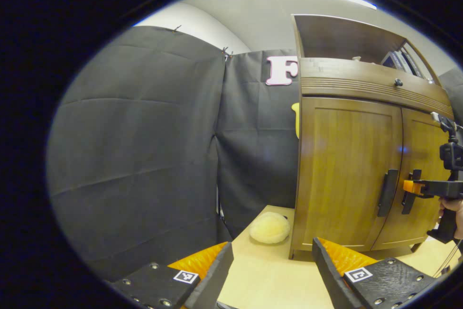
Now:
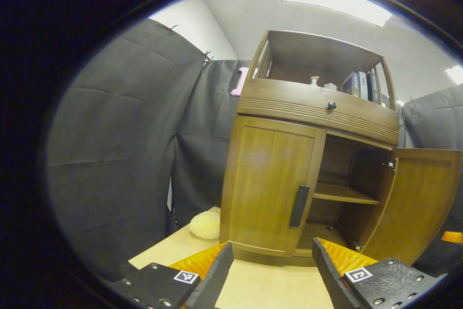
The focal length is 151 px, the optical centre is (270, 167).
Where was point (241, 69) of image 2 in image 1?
[269, 58]
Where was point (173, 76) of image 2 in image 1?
[200, 74]
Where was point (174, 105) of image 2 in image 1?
[209, 102]
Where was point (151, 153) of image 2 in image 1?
[194, 153]
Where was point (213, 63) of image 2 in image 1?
[235, 57]
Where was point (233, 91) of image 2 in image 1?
[268, 81]
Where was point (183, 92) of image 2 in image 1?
[214, 89]
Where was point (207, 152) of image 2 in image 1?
[253, 145]
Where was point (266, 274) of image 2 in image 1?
hidden
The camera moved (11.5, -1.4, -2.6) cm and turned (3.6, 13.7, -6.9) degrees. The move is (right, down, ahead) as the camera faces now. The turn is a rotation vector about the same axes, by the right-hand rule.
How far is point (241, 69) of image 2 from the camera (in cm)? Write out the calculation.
In image 1: (269, 58)
Lens distortion: too large to triangulate
Depth by eye ≈ 98.2 cm
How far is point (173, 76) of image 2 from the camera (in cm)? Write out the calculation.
In image 1: (200, 74)
Lens distortion: too large to triangulate
Depth by eye ≈ 74.2 cm
